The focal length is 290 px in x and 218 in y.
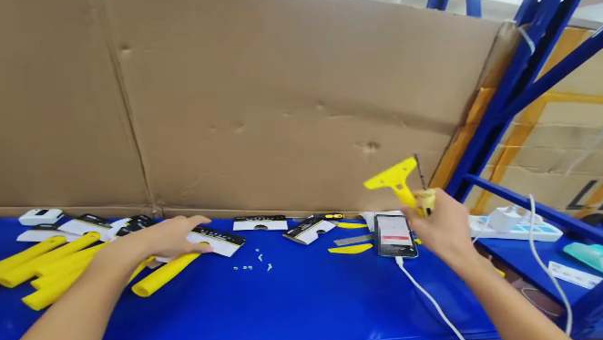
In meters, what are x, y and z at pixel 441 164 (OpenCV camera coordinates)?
(0.318, -0.010, 0.658)

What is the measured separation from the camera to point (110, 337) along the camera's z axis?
0.323 meters

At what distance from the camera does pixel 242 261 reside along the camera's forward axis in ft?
1.545

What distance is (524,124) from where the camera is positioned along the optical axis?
0.626 meters

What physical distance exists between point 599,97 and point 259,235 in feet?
2.568

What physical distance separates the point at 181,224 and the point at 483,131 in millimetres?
627

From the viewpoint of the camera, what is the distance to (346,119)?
587 mm

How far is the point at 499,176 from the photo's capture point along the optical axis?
69.1cm

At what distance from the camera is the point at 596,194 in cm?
79.6

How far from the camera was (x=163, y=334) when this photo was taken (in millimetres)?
337

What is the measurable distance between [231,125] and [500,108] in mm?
515

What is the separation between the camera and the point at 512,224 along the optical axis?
62.1 cm

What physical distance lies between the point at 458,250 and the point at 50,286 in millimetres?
555

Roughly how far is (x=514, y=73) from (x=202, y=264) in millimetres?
713

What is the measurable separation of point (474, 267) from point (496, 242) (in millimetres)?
416

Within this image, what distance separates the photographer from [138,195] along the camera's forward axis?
62.4cm

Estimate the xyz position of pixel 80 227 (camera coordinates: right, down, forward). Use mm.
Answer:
(-403, 143, 519)

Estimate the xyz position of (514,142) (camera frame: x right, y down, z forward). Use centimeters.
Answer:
(47.3, -7.3, 65.2)
